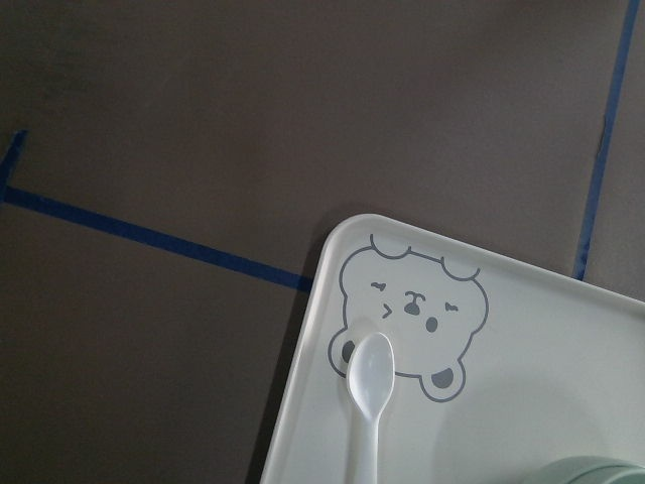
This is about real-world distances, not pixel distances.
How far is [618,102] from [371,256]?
243 millimetres

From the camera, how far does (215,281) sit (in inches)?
11.98

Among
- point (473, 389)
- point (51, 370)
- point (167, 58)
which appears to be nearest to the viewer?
point (51, 370)

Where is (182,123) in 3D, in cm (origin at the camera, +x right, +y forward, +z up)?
(-9.2, 30.7, 7.9)

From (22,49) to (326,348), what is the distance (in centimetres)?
27.0

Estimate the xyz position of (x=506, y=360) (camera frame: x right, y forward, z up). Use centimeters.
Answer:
(13.2, 33.9, -8.4)

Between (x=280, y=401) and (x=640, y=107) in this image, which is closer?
(x=280, y=401)

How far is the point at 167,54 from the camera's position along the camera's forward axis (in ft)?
1.010

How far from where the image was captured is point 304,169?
1.053 ft

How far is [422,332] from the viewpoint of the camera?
32.8 cm

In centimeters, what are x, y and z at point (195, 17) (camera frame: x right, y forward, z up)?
(-8.6, 31.3, 15.2)

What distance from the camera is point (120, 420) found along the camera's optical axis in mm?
288

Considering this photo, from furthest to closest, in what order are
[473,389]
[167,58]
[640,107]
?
[640,107] > [473,389] > [167,58]

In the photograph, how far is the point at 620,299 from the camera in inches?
14.02

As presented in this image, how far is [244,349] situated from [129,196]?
12.2 centimetres

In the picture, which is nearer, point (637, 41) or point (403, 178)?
point (403, 178)

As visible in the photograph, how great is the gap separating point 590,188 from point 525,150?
0.061m

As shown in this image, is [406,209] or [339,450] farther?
[406,209]

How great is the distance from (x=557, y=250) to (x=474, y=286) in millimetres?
76

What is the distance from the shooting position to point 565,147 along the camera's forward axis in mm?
363

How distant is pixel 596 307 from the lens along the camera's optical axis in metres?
0.356

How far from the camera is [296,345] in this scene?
30.0cm

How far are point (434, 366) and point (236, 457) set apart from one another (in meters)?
0.145
